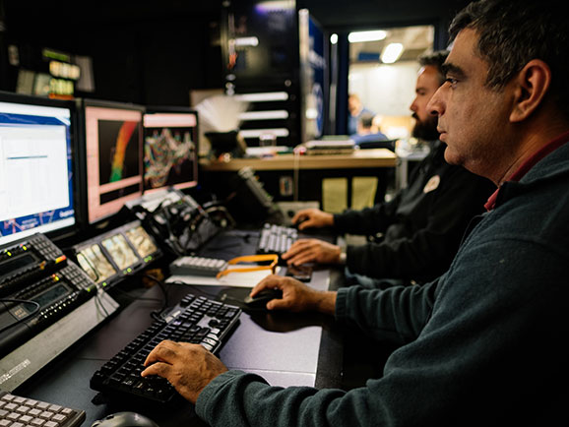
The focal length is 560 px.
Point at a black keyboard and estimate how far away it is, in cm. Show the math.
Location: (172, 328)
Edge pixels: (99, 391), (227, 304)
Size in the image = sqrt((227 - 99)^2 + (391 - 304)^2) = 155 px
Actual size ≈ 31.0 cm
Depth = focal length * actual size / size in the image = 560 * 31.0 / 155 = 112.0 cm
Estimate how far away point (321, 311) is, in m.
1.311
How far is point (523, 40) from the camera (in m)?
0.846
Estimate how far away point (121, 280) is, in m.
1.463
